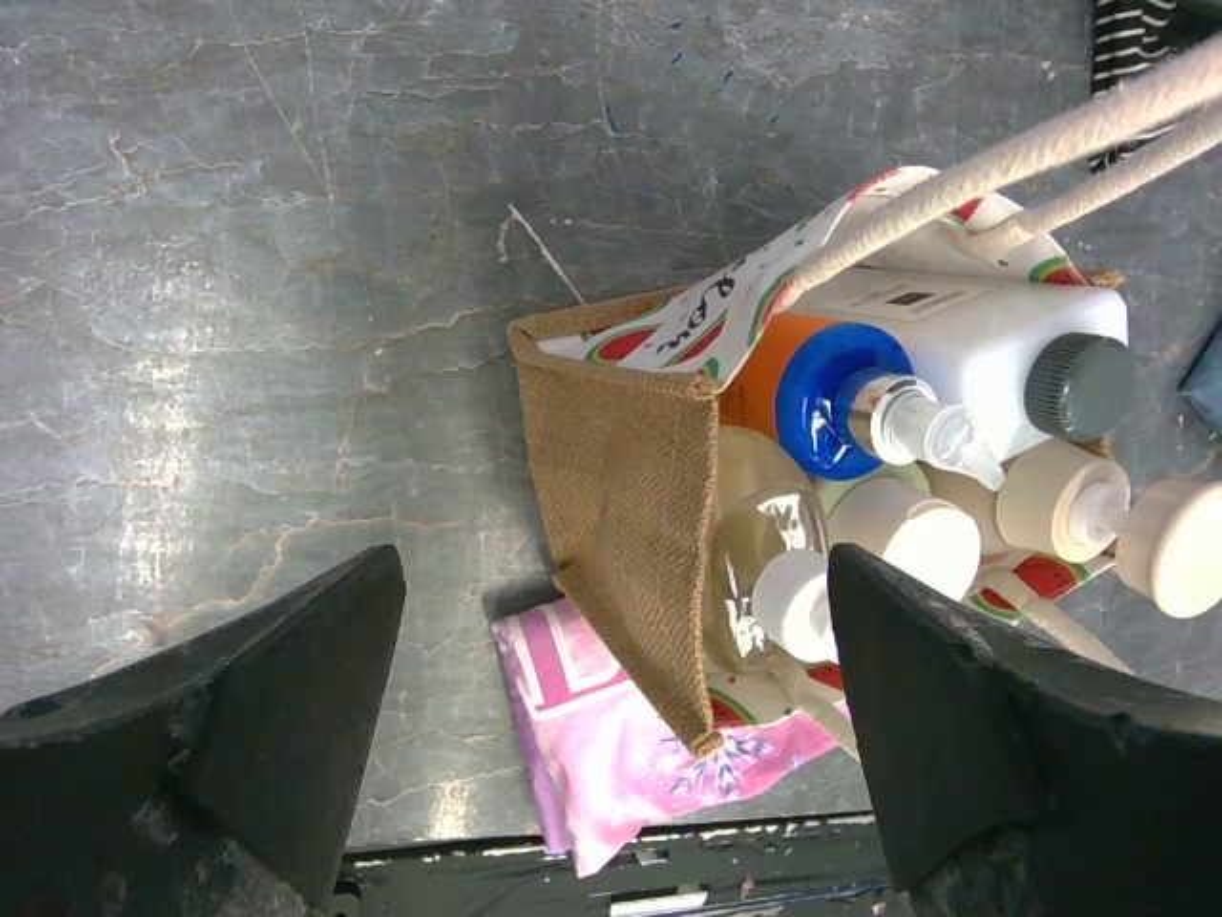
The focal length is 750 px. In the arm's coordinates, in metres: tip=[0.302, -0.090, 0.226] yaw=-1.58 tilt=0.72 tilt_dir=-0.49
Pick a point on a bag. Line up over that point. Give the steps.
Bag: pixel (631, 459)
Where the gripper would land: (441, 391)
Error right in the image ≈ 0.051 m
Error up in the image ≈ -0.013 m
Image right, in the arm's axes = (cos(yaw), sin(yaw)) = (cos(-1.58), sin(-1.58)) = (-0.009, -1.000)
Image up, in the arm's axes = (-sin(yaw), cos(yaw)) = (1.000, -0.009)
Move = error right × image right + error up × image up = 0.051 × (-0.009, -1.000) + (-0.013) × (1.000, -0.009) = (-0.013, -0.051) m
Goal = tip + move = (0.302, -0.090) + (-0.013, -0.051) = (0.289, -0.141) m
Length of the move = √((-0.013)² + (-0.051)²) = 0.053 m
Lined up already (within 0.02 m)? 0.053 ≥ 0.02, so no
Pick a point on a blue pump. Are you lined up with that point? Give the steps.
Blue pump: pixel (841, 392)
Where the gripper would land: (441, 391)
Error right in the image ≈ 0.108 m
Error up in the image ≈ 0.014 m
Image right, in the arm's axes = (cos(yaw), sin(yaw)) = (cos(-1.58), sin(-1.58)) = (-0.009, -1.000)
Image up, in the arm's axes = (-sin(yaw), cos(yaw)) = (1.000, -0.009)
Move = error right × image right + error up × image up = 0.108 × (-0.009, -1.000) + 0.014 × (1.000, -0.009) = (0.013, -0.108) m
Goal = tip + move = (0.302, -0.090) + (0.013, -0.108) = (0.315, -0.198) m
Length of the move = √(0.013² + (-0.108)²) = 0.109 m
Lined up (within 0.02 m)? 0.109 ≥ 0.02, so no
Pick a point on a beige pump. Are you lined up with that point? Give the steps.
Beige pump: pixel (1112, 520)
Where the gripper would land: (441, 391)
Error right in the image ≈ 0.214 m
Error up in the image ≈ -0.037 m
Image right, in the arm's axes = (cos(yaw), sin(yaw)) = (cos(-1.58), sin(-1.58)) = (-0.009, -1.000)
Image up, in the arm's axes = (-sin(yaw), cos(yaw)) = (1.000, -0.009)
Move = error right × image right + error up × image up = 0.214 × (-0.009, -1.000) + (-0.037) × (1.000, -0.009) = (-0.039, -0.214) m
Goal = tip + move = (0.302, -0.090) + (-0.039, -0.214) = (0.263, -0.304) m
Length of the move = √((-0.039)² + (-0.214)²) = 0.218 m
Lined up (within 0.02 m)? 0.218 ≥ 0.02, so no
